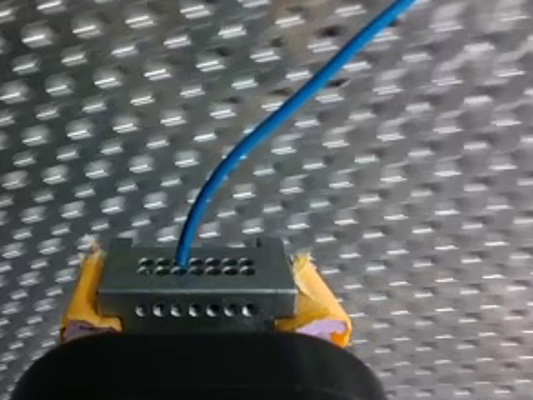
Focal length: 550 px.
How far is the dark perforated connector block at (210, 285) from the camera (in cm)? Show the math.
Real span ≈ 4.0 cm
Opposite edges: (100, 287), (293, 284)
Span in pixels = sqrt((293 - 100)^2 + (287 - 284)^2) = 193 px
Distance = focal length * real span / span in pixels = 550 * 4.0 / 193 = 11.4 cm
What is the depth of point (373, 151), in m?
0.215
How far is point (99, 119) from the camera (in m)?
0.219
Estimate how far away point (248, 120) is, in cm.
21.2
